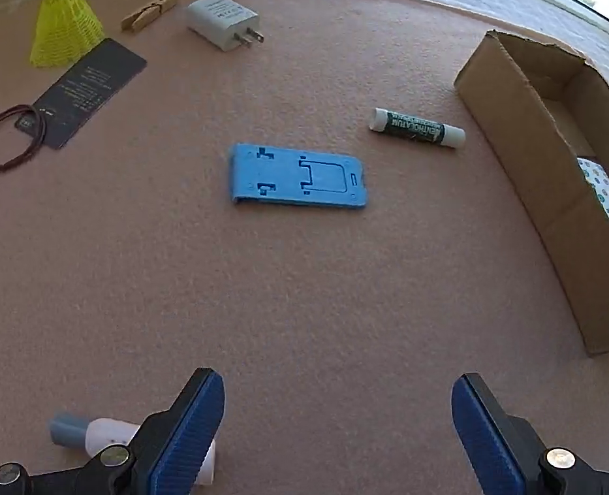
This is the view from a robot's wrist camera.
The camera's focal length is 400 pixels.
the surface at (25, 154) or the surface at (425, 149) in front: surface at (25, 154)
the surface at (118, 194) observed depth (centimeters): 19.2
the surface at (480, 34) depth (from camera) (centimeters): 37.1
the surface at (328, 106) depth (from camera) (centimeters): 25.3
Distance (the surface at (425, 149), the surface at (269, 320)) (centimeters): 15.9
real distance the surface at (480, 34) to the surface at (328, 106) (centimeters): 25.6
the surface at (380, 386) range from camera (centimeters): 17.9
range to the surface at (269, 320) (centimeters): 18.2
